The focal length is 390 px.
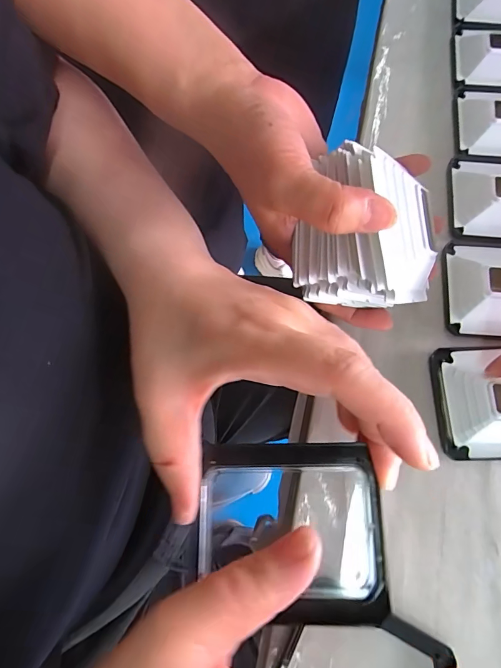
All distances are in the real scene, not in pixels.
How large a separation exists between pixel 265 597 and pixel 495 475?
0.552ft

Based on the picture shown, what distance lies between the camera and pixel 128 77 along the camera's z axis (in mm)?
216

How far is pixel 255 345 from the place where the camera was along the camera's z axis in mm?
143

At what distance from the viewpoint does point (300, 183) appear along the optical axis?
6.71 inches

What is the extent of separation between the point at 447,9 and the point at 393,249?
0.321 metres

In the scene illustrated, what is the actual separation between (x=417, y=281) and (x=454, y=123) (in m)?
0.200

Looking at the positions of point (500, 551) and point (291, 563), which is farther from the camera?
point (500, 551)

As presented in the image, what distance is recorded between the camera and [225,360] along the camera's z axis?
0.147 meters

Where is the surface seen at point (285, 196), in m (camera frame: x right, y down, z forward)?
(0.016, -0.061, 0.175)

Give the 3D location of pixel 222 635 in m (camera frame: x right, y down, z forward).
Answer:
(-0.008, 0.094, 0.120)

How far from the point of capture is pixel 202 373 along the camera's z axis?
6.08 inches

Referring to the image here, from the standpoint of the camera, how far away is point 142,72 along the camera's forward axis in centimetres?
20.6

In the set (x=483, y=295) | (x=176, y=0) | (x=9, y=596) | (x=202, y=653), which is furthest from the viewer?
(x=483, y=295)

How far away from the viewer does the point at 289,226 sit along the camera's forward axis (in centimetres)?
20.3

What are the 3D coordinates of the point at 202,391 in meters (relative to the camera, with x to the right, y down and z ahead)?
(-0.019, 0.023, 0.158)

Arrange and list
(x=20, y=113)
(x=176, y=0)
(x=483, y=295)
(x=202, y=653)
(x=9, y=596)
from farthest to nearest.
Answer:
(x=483, y=295) → (x=176, y=0) → (x=20, y=113) → (x=9, y=596) → (x=202, y=653)

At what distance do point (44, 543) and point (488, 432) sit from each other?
0.235m

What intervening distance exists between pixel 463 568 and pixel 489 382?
105 millimetres

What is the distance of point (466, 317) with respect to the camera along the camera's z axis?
0.246m

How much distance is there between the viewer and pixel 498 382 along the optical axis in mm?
220

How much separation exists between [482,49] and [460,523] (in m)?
0.359

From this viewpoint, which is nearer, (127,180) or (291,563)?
(291,563)

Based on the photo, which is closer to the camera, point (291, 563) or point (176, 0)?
point (291, 563)
